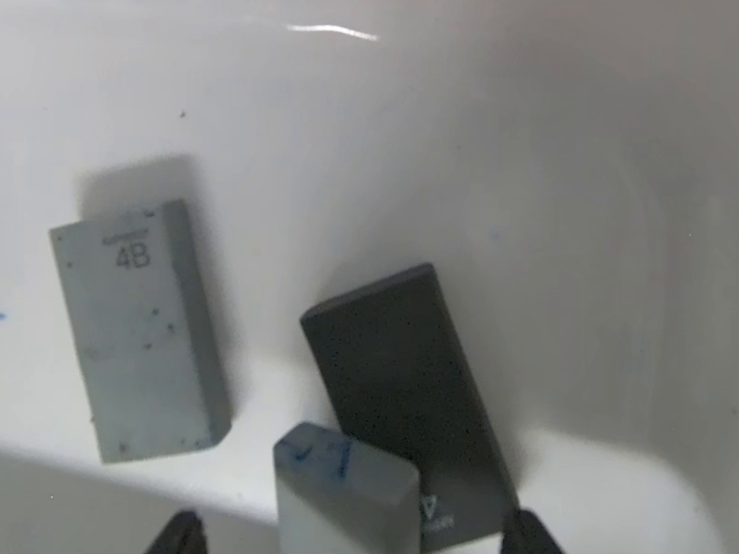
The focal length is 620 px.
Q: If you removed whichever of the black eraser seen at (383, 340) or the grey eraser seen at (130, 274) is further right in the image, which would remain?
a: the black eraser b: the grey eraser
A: b
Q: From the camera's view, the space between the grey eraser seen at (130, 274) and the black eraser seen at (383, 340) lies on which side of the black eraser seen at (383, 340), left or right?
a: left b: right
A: a
